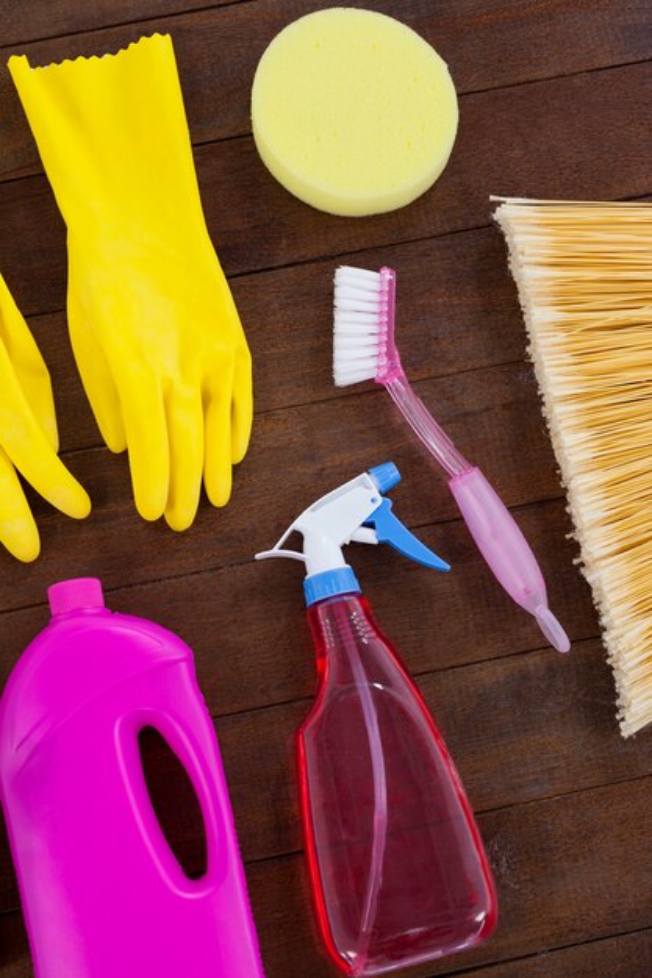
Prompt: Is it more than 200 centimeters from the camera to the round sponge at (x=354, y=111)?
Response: No.

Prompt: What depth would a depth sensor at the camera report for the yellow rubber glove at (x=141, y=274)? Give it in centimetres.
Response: 92.3

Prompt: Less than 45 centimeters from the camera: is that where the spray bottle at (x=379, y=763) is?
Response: No.

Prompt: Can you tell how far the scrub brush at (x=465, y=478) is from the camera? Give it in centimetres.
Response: 92.2

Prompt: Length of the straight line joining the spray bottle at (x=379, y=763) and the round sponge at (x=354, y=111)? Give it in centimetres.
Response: 35.9

